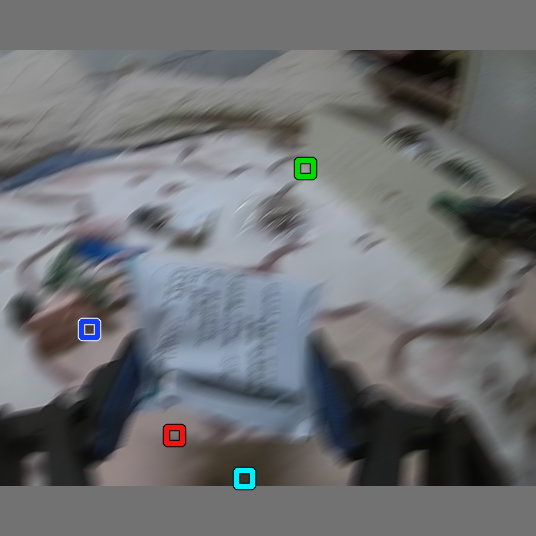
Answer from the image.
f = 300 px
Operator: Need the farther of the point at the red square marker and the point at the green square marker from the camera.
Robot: Looks like the point at the green square marker.
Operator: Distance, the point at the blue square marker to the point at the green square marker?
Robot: I get 400 mm.
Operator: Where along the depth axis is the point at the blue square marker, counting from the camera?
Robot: Approximately 216 mm.
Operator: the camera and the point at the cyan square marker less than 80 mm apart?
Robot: No
